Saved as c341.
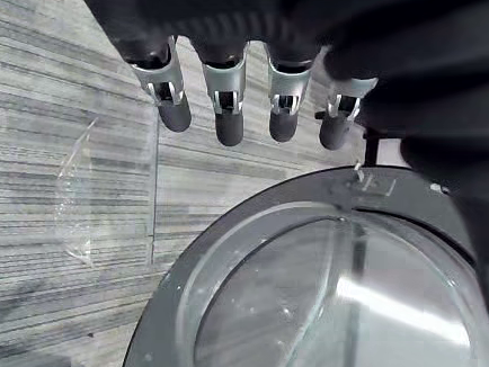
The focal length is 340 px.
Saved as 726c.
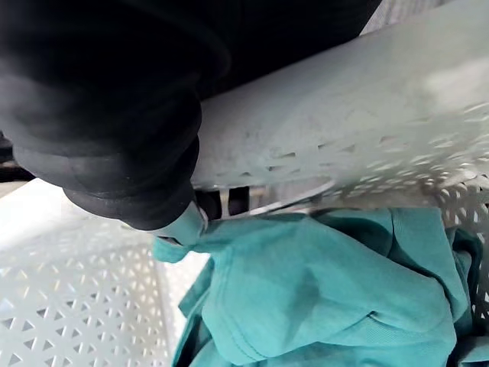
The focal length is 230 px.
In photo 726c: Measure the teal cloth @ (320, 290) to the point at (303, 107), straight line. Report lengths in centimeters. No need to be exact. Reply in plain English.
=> Just about 9 centimetres.
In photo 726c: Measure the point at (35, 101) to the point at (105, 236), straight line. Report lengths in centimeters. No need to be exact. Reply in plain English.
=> Around 15 centimetres.
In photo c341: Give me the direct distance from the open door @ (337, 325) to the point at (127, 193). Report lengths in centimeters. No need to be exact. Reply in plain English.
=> 52 centimetres
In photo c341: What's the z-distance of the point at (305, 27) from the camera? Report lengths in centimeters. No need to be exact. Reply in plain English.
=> 7 centimetres, roughly.
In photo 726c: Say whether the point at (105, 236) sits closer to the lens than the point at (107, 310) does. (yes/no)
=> yes
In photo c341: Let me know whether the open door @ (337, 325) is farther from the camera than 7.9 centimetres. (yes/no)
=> yes
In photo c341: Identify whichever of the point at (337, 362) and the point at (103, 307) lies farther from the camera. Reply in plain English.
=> The more distant is the point at (103, 307).
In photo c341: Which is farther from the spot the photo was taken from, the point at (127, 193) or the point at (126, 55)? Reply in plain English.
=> I'd go with the point at (127, 193).
